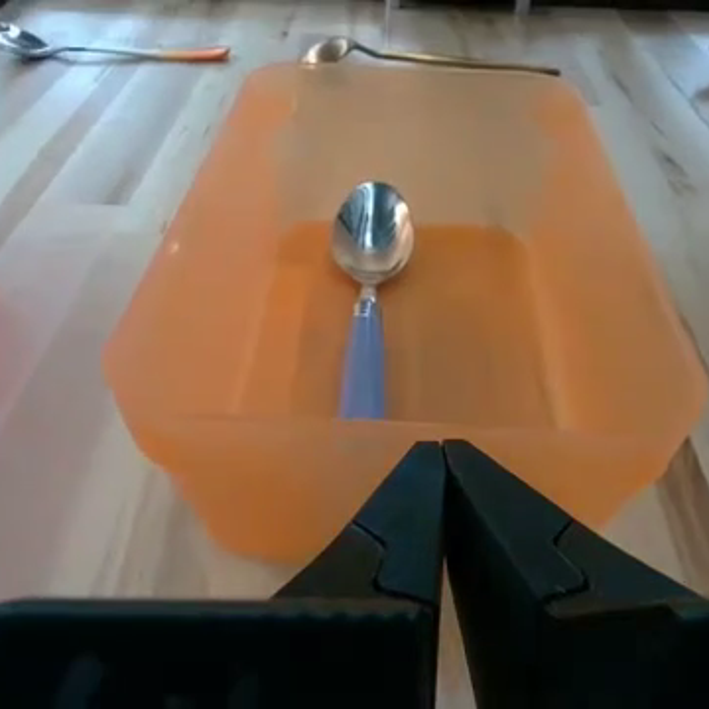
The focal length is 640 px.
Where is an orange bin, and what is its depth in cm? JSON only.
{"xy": [544, 365], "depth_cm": 23.0}
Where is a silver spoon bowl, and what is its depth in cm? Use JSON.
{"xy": [333, 48], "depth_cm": 43.1}
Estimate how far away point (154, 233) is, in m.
0.284
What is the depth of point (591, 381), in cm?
20.2
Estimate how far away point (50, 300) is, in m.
0.250
